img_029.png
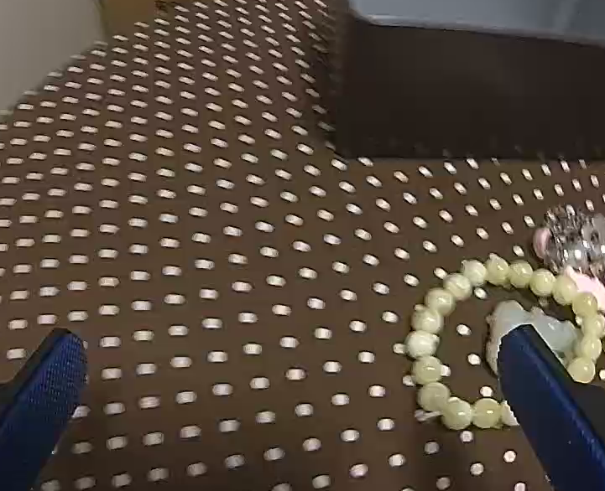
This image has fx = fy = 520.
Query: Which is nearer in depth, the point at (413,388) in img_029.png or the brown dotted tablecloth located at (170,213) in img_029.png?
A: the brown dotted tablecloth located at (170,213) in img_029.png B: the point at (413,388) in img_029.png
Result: B
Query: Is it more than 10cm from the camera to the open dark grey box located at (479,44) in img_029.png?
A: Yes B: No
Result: A
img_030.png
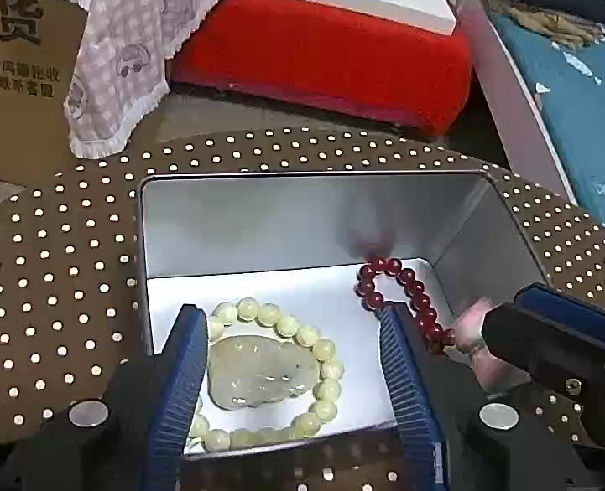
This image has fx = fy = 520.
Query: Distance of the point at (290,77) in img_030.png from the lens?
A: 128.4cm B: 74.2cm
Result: A
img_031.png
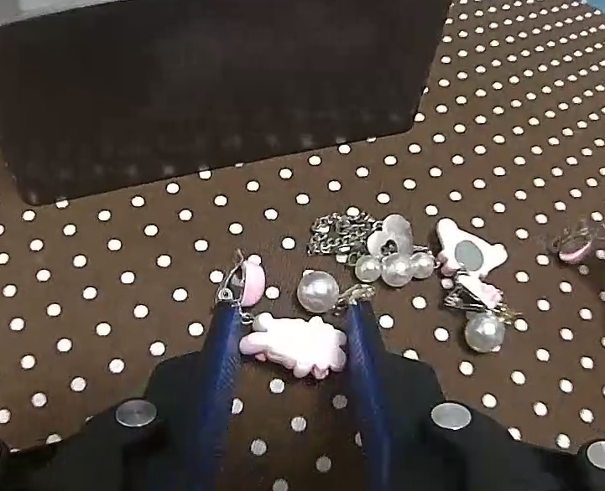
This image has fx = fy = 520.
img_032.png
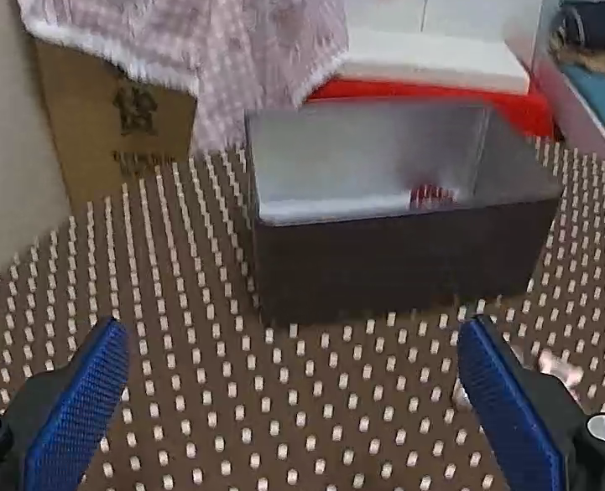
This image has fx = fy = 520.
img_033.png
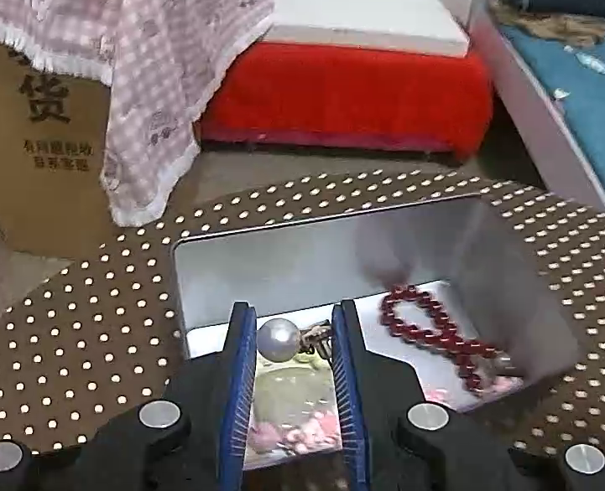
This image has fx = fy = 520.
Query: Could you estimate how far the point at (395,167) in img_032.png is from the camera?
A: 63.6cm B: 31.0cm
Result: B
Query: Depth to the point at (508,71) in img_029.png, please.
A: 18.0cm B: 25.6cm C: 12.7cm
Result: A
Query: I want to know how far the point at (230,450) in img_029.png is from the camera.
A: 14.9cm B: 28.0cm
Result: A
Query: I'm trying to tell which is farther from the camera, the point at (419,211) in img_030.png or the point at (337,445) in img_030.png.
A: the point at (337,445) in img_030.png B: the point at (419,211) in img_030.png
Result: B
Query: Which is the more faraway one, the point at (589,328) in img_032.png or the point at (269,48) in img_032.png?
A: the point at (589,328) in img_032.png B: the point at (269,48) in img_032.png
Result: B
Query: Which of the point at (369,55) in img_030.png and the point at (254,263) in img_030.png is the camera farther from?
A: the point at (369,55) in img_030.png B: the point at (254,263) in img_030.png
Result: A
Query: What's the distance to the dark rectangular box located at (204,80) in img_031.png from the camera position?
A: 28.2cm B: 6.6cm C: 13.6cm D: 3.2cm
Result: C
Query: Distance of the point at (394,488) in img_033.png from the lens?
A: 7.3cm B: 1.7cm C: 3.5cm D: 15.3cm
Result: A
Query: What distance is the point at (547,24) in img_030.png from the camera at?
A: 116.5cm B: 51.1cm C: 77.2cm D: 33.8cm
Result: A
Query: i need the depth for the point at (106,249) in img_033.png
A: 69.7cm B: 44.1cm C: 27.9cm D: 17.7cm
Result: C
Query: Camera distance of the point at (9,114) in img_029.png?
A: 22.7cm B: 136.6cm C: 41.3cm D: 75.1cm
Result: A
